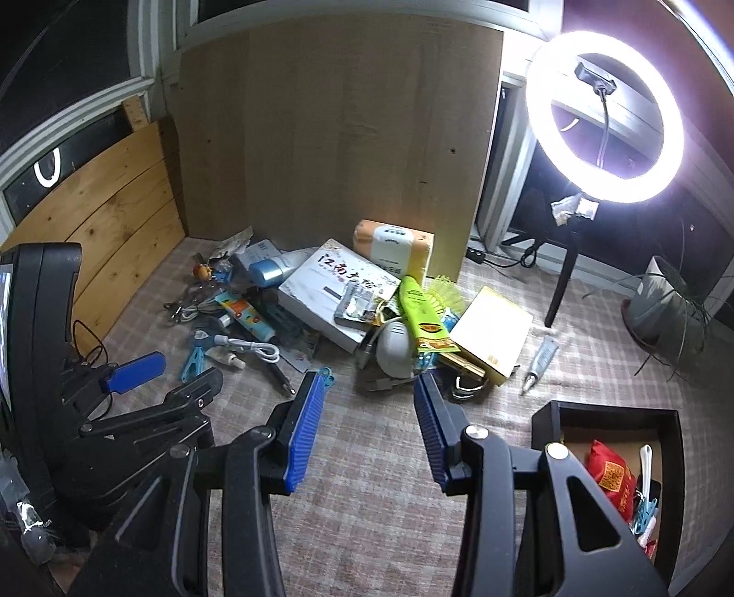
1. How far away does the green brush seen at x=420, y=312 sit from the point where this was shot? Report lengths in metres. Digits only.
0.330
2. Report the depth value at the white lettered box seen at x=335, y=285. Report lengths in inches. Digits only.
14.1
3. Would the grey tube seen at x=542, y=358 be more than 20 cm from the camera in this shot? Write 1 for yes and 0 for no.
1
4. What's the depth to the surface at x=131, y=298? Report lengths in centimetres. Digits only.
39.8
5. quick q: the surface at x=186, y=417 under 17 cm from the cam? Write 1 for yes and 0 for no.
1
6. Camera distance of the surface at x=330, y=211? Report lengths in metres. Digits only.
0.422
